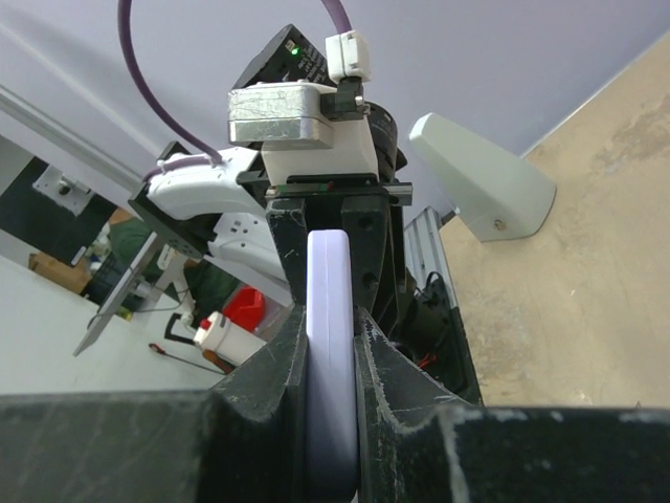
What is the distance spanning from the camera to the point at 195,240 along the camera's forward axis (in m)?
0.556

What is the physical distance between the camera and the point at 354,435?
0.306ft

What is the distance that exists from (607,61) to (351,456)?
0.773 m

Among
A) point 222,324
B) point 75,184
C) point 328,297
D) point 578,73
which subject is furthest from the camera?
point 75,184

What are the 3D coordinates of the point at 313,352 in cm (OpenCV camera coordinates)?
(-0.5, 2.4, 10.6)

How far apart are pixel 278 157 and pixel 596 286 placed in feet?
1.285

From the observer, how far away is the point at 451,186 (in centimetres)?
59.7

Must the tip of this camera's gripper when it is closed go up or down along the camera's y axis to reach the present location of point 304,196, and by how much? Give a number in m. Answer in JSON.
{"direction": "up", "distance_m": 0.057}

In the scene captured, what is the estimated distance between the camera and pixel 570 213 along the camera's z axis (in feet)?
1.839

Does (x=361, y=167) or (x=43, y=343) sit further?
(x=43, y=343)

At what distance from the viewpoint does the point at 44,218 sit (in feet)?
3.672

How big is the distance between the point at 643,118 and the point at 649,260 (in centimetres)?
21.2

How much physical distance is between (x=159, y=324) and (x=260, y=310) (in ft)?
6.726

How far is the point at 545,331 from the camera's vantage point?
0.492 metres

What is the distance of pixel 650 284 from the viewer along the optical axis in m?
0.425

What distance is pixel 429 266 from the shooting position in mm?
744

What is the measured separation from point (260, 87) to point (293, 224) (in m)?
0.071

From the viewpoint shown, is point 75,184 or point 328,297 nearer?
point 328,297

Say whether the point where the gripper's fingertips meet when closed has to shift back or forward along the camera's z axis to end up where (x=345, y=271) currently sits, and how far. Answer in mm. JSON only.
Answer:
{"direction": "back", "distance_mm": 24}

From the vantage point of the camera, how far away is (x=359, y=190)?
23.8 centimetres

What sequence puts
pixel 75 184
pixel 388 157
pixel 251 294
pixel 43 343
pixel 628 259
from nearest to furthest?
1. pixel 388 157
2. pixel 628 259
3. pixel 75 184
4. pixel 251 294
5. pixel 43 343

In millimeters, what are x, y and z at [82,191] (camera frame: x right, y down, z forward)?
(-644, -153, 1154)

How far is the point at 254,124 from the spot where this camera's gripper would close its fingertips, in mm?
105

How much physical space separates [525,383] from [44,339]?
299.2 centimetres

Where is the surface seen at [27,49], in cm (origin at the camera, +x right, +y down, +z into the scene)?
(-57.7, -37.8, 85.0)

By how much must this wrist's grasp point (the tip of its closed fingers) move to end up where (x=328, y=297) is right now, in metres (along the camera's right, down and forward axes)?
(-0.001, -0.016, -0.030)

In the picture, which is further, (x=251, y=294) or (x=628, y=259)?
(x=251, y=294)
